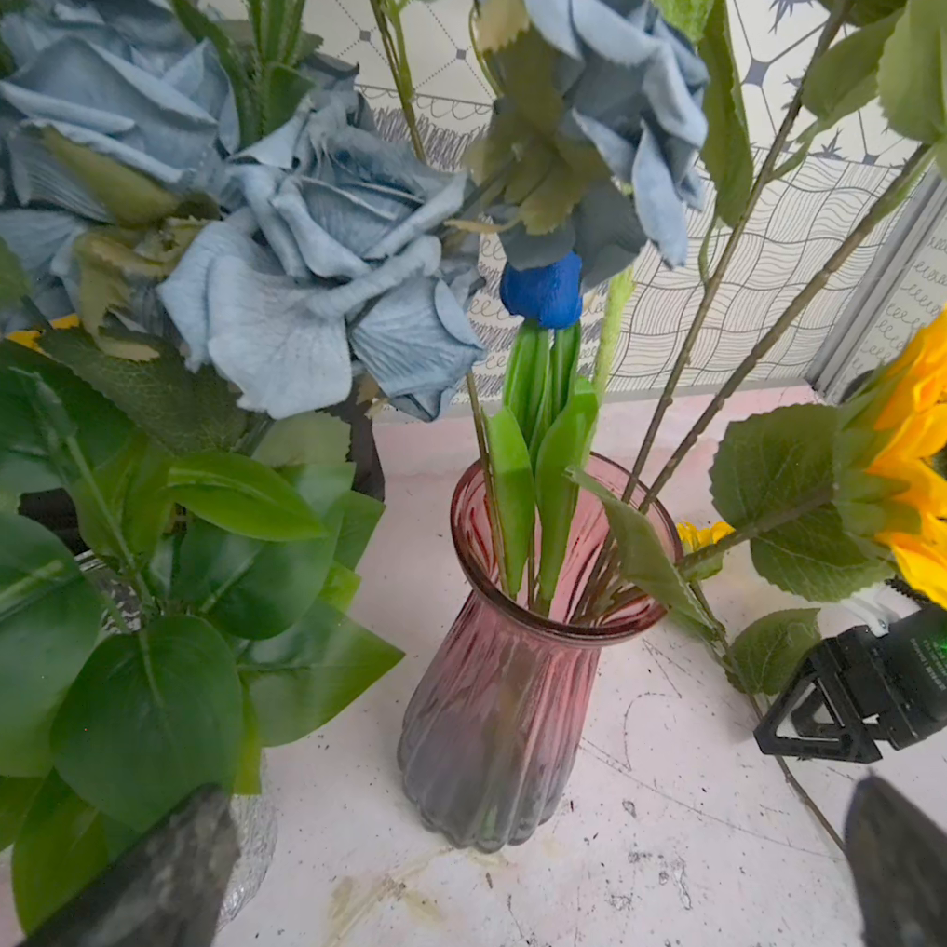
Q: Which way should the wrist shift in the image, right or left, to go from hovering above the sunflower @ (934,491) to hovering above the pink vase @ (499,704)?
A: left
Q: If the pink vase @ (499,704) is towed to the left on screen, is it being pulled toward the sunflower @ (934,491)?
A: no
Q: With two side-by-side cameras at this spot, which would have the bigger pixel offset between views: the sunflower @ (934,491) or the pink vase @ (499,704)?
A: the sunflower
Q: Suppose someone insists the pink vase @ (499,704) is not closer to the camera than the sunflower @ (934,491). Are they right or wrong?
A: right
